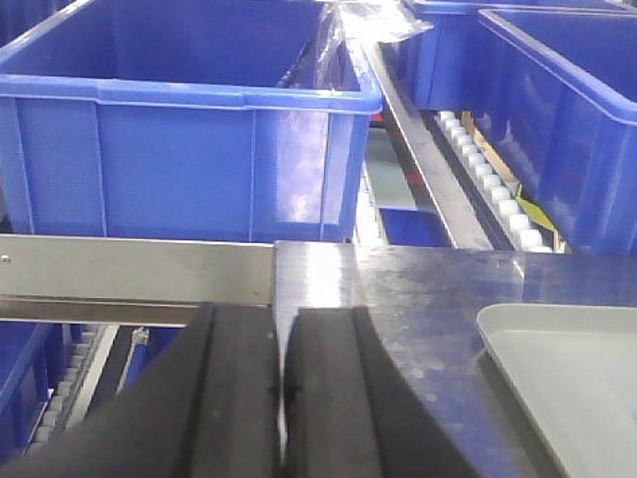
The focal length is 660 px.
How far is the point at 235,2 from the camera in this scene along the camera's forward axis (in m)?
0.94

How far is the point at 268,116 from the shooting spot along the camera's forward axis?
0.56m

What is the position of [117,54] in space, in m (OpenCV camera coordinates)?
(-0.293, -0.270, 0.946)

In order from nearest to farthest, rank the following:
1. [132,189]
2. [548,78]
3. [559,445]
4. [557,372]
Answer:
1. [559,445]
2. [557,372]
3. [132,189]
4. [548,78]

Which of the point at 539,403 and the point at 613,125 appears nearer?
the point at 539,403

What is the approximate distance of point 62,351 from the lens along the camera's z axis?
50.44 inches

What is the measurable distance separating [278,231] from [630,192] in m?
0.31

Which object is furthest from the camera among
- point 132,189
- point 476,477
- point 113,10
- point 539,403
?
point 113,10

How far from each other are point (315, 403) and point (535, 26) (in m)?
0.99

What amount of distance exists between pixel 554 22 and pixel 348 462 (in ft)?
3.31

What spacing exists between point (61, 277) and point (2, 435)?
58.9cm

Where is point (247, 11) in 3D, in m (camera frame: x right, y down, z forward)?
(-0.101, -0.329, 0.942)

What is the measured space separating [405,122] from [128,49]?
41.5 cm

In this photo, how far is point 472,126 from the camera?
1.03 m

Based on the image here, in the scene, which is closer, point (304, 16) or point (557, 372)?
point (557, 372)

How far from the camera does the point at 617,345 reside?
453 mm

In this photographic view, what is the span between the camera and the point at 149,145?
1.838 feet

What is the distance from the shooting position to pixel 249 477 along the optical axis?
0.08 metres

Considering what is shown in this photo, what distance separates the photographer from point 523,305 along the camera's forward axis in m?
0.46

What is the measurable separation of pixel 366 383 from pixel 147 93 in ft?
1.55

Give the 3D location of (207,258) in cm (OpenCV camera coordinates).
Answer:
(-10.1, 1.8, 60.6)

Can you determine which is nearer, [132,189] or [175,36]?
[132,189]

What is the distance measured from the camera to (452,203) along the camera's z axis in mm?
712
